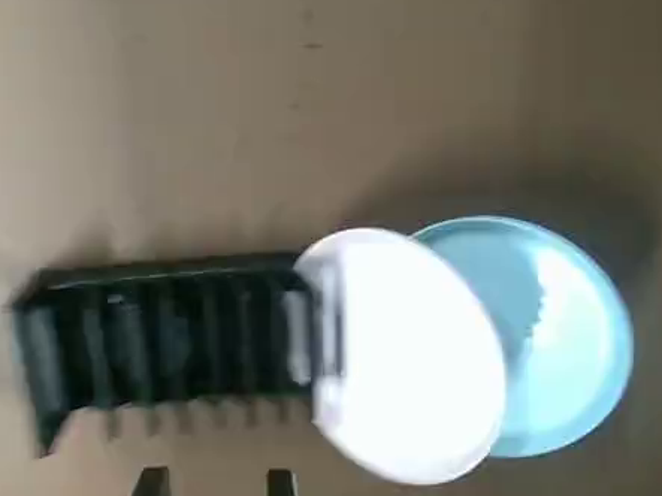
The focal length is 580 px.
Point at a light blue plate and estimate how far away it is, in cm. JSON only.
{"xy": [558, 312], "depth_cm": 44.6}
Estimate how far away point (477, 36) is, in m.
0.43
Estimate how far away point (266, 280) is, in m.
0.44
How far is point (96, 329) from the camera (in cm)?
42.9
